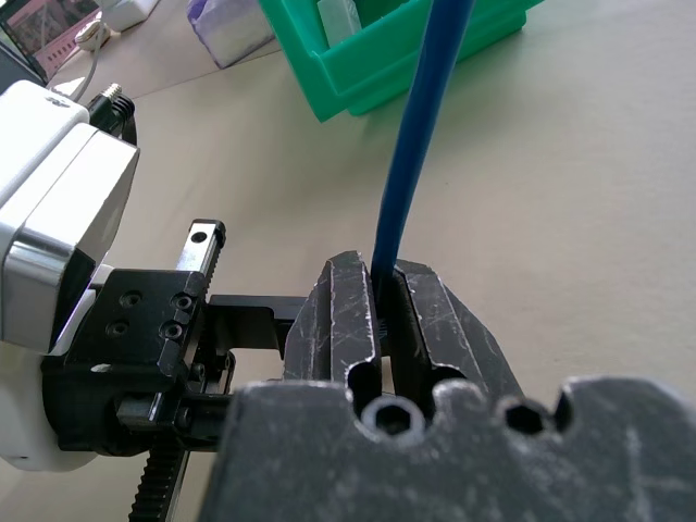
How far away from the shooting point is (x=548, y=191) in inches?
6.18

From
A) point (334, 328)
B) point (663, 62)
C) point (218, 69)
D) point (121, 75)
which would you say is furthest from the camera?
point (121, 75)

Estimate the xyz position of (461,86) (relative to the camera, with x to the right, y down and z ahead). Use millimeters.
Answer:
(58, -85, 210)

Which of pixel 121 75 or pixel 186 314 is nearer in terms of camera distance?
pixel 186 314

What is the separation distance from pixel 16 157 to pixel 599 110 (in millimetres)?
184

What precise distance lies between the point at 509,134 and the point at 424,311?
0.14 m

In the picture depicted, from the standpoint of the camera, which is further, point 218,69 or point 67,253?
point 218,69

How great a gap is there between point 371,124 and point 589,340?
151mm

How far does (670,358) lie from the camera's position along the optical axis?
112 mm

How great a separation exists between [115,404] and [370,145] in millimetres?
163

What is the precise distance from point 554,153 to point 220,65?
0.30 metres

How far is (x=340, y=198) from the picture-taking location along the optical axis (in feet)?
0.69

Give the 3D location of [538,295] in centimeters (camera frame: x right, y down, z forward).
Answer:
(6.4, 1.1, 14.0)

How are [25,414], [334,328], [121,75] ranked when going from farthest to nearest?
[121,75]
[25,414]
[334,328]

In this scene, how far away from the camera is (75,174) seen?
0.08 meters

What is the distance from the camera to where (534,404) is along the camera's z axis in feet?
0.18

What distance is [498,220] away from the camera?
16.1 centimetres

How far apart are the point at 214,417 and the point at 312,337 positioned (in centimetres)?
6.2

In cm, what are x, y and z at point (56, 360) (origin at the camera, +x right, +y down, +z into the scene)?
(-7.2, 2.5, 10.6)

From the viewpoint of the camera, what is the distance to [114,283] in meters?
0.12

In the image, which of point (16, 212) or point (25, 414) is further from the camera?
point (25, 414)

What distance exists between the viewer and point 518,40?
0.680 ft

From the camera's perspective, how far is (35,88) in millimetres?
86
